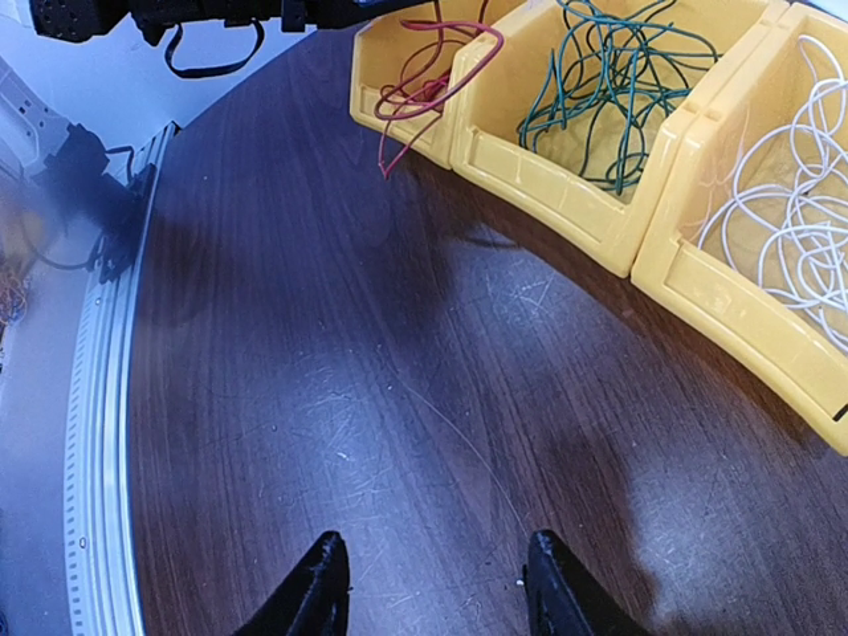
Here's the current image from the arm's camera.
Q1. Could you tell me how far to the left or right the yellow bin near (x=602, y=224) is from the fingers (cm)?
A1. 7.0 cm right

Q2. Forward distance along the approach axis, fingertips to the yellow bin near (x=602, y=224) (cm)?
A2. 11.6 cm

